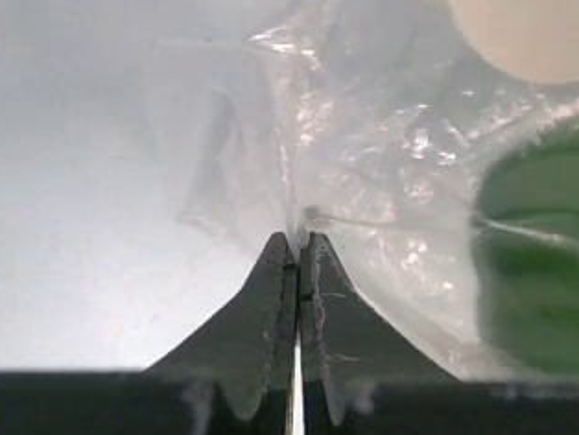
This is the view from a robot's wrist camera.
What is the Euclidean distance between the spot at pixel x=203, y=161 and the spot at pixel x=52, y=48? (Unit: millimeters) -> Approximately 46 mm.
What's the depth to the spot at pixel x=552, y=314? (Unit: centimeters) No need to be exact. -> It's roughly 21 cm from the lens.
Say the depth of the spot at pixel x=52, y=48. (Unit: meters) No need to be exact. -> About 0.17 m from the camera.
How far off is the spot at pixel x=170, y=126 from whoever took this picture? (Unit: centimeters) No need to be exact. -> About 18 cm.
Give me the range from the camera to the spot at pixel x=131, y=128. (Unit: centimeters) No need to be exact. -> About 18 cm.
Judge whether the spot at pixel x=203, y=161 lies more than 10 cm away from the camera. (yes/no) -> yes
